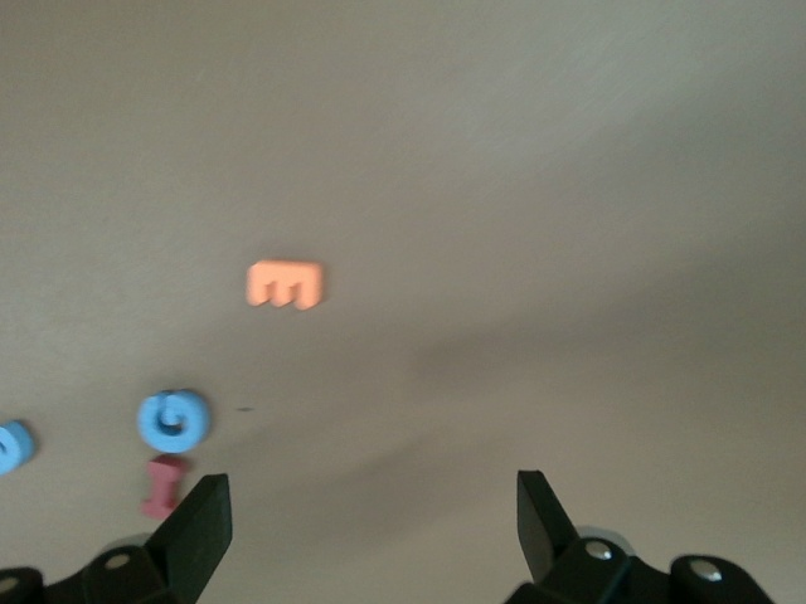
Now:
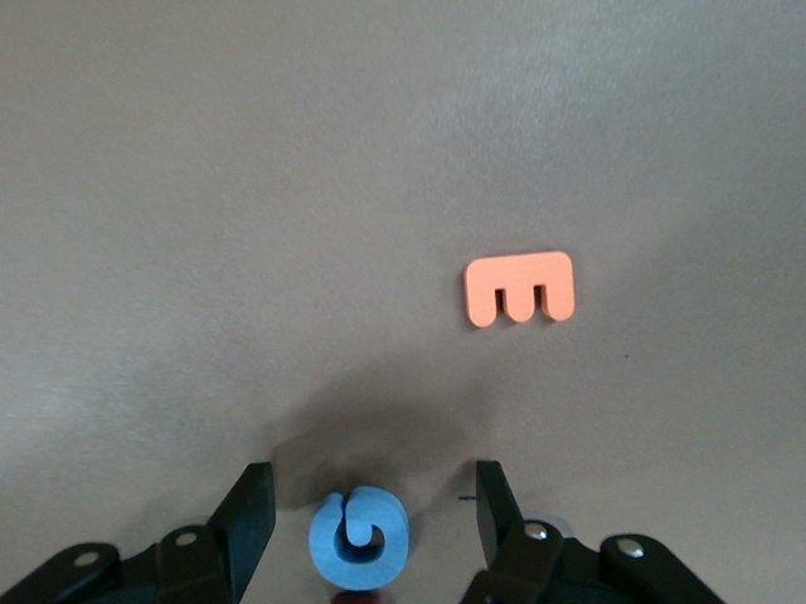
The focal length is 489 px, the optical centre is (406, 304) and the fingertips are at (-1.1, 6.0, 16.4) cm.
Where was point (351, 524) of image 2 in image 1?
[166, 410]
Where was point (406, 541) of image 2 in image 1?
[203, 428]
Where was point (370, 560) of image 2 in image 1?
[176, 435]
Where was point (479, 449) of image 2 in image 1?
[248, 381]
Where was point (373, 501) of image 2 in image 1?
[185, 399]
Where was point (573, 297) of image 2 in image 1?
[318, 294]
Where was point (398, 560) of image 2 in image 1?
[196, 438]
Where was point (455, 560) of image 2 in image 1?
[236, 447]
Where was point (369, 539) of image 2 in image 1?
[177, 422]
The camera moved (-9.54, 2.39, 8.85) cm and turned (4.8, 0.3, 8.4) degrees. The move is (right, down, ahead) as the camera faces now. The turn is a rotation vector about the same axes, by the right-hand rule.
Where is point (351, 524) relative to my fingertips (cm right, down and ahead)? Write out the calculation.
Match in image 1: (166, 410)
Lens distortion: small
Without the rotation = (166, 410) rotated by (-4.8, -0.3, -8.4) degrees = (178, 489)
Shift in x = 178 - 351 = -173 px
Pixels from centre = 178 - 406 = -228 px
Depth = (focal length * move right - pixels from centre * move ahead) / shift = (489 * (-9.54) - (-228) * 8.85) / (-173) = (-4665.06 - (-2017.8)) / (-173) = -2647.26 / (-173) = 15.3 cm
Right of the camera = (x - centre x) * depth / focal length = (351 - 406) * 15.3 / 489 = -1.7 cm
Down from the camera = (y - centre y) * depth / focal length = (524 - 304) * 15.3 / 489 = 6.9 cm
From the fingertips = (right, down, depth) - fingertips = (-1.7, 6.9, 15.3) - (-1.1, 6.0, 16.4) = (-0.6, 0.9, -1.1) cm
Is that point where the fingertips would close? yes
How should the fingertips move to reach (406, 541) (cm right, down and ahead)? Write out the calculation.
Match in image 1: (203, 428)
Lens distortion: small
Without the rotation = (203, 428) rotated by (-4.8, -0.3, -8.4) degrees = (218, 503)
Shift in x = 218 - 406 = -188 px
Pixels from centre = 218 - 406 = -188 px
Depth = (focal length * move right - pixels from centre * move ahead) / shift = (489 * (-9.54) - (-188) * 8.85) / (-188) = (-4665.06 - (-1663.8)) / (-188) = -3001.26 / (-188) = 16.0 cm
Right of the camera = (x - centre x) * depth / focal length = (406 - 406) * 16.0 / 489 = 0.0 cm
Down from the camera = (y - centre y) * depth / focal length = (541 - 304) * 16.0 / 489 = 7.8 cm
From the fingertips = (right, down, depth) - fingertips = (0.0, 7.8, 16.0) - (-1.1, 6.0, 16.4) = (1.1, 1.8, -0.4) cm
Is that point where the fingertips would close? no
